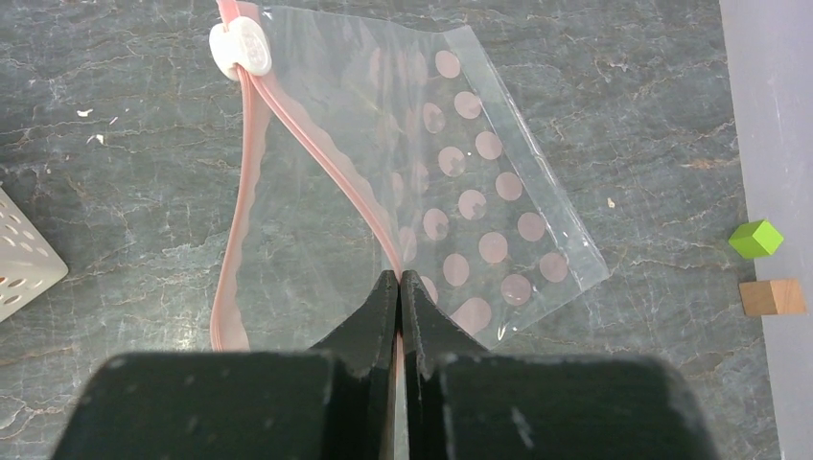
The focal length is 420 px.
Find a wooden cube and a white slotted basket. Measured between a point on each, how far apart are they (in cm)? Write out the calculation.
Wooden cube: pixel (772, 297), depth ≈ 35.6 cm
White slotted basket: pixel (32, 265), depth ≈ 25.2 cm
Gap in the image plane ≈ 54.9 cm
Depth gap = 35.6 − 25.2 = 10.4 cm
Straight-line distance = √(gap in the image plane² + depth gap²) = √(54.9² + 10.4²) = 55.9 cm
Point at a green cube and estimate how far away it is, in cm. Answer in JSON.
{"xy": [754, 240], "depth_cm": 37.0}
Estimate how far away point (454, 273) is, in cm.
34.5
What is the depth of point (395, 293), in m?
0.118
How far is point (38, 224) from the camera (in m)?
0.300
